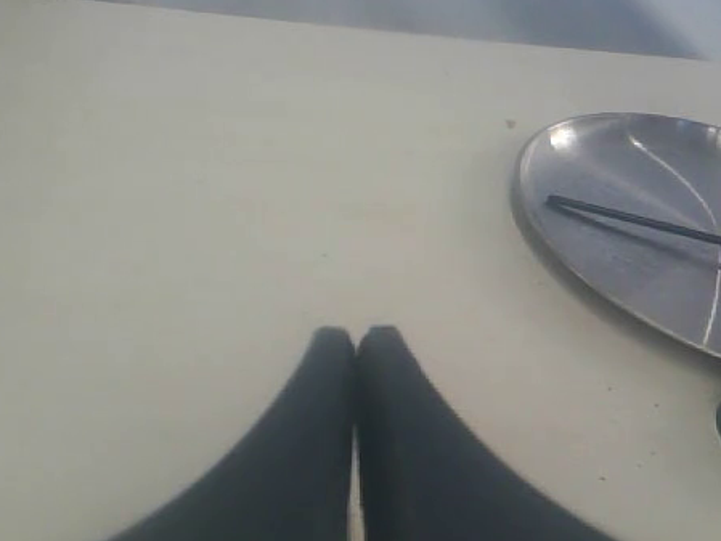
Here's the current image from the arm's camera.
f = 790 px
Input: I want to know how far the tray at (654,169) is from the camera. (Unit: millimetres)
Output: 559 millimetres
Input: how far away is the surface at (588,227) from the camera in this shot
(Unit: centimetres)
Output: 49.3 centimetres
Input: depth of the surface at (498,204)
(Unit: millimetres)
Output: 503 millimetres
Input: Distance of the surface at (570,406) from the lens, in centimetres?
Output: 37.5 centimetres
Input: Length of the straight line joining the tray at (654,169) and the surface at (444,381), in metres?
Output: 0.280 metres
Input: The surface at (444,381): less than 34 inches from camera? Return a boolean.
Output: true
